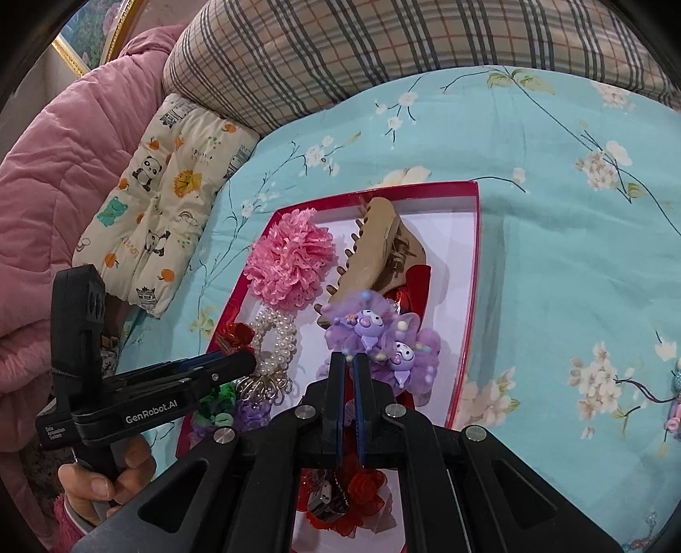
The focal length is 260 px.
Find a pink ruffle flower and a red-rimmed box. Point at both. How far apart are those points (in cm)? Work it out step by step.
Pink ruffle flower: pixel (289, 262), depth: about 20.6 cm
Red-rimmed box: pixel (441, 214), depth: about 19.7 cm
Difference in the image plane: about 12.8 cm
Depth difference = 20.6 - 19.7 = 0.9 cm
Distance = sqrt(difference in the image plane^2 + depth difference^2) = sqrt(12.8^2 + 0.9^2) = 12.8 cm
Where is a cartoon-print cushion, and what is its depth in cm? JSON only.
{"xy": [140, 240], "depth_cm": 36.9}
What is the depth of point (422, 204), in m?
0.20
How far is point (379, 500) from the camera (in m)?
0.11
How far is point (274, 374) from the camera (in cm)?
19.3
